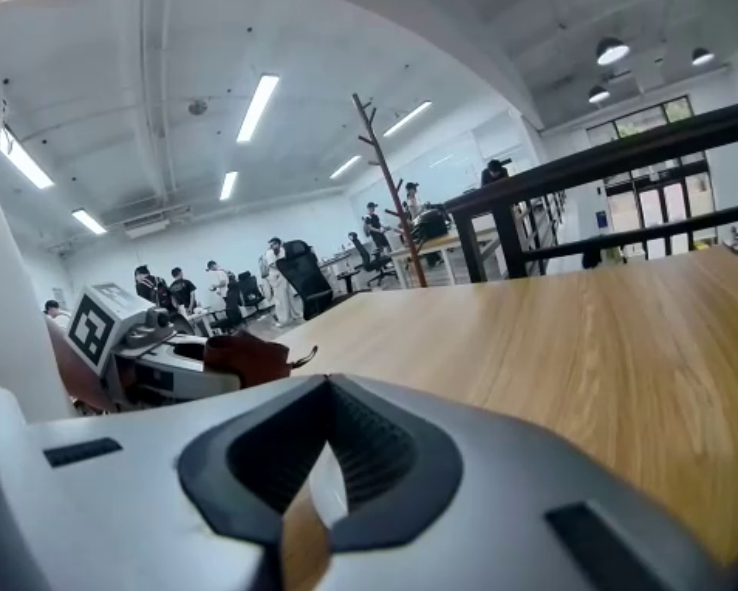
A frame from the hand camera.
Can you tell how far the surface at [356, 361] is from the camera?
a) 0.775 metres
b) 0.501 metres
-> b)
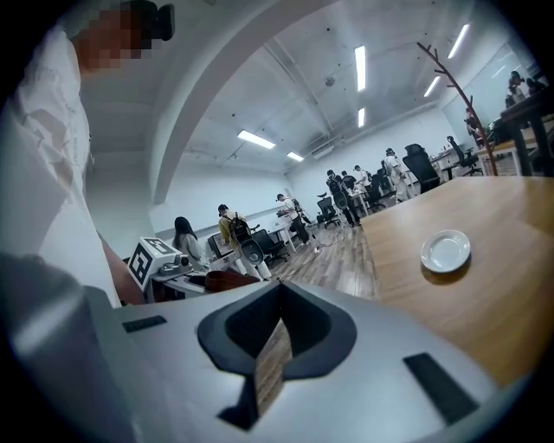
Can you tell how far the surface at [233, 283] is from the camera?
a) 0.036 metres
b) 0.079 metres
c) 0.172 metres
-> c)
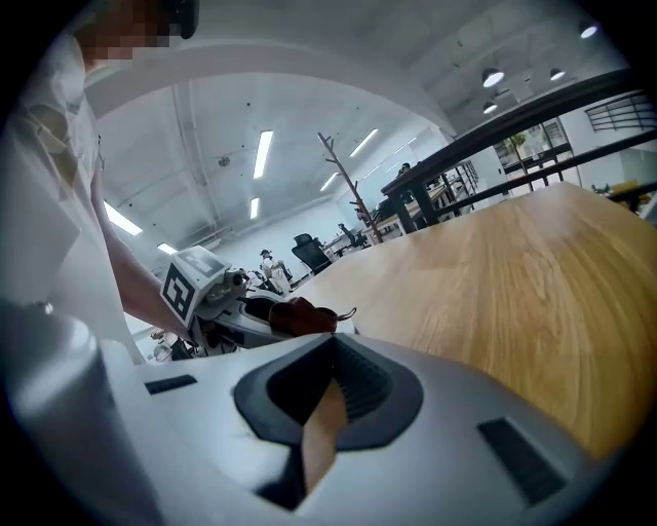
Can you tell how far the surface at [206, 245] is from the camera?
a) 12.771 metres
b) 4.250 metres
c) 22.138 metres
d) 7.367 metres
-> b)
